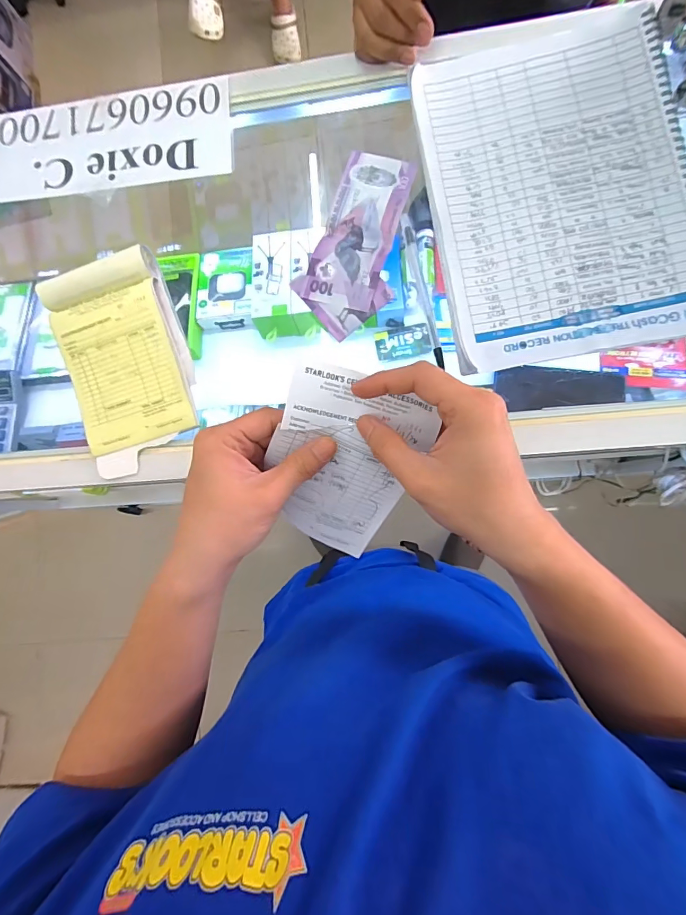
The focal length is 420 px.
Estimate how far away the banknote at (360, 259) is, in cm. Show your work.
Edges: (403, 161), (325, 330)
Actual span ~ 17.1 cm
Apparent span = sqrt((403 - 325)**2 + (330 - 161)**2) = 186 px
Depth = focal length * actual span / apparent span = 420 * 17.1 / 186 = 38.6 cm
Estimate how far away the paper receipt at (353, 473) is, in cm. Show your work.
Edges: (363, 375), (300, 531)
Actual span ~ 12.7 cm
Apparent span = sqrt((363 - 300)**2 + (531 - 375)**2) = 168 px
Depth = focal length * actual span / apparent span = 420 * 12.7 / 168 = 31.8 cm
